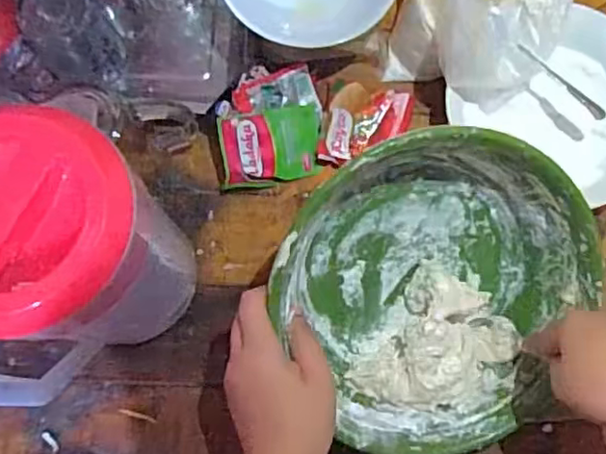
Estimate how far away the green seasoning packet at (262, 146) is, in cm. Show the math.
Opposite edges: (219, 152), (319, 139)
Physical size ≈ 9.1 cm
Size in pixels = √((319 − 219)² + (152 − 139)²) = 101 px
Focal length ≈ 630 px
Distance from the camera = focal length × physical size / size in pixels = 630 × 9.1 / 101 = 56.8 cm
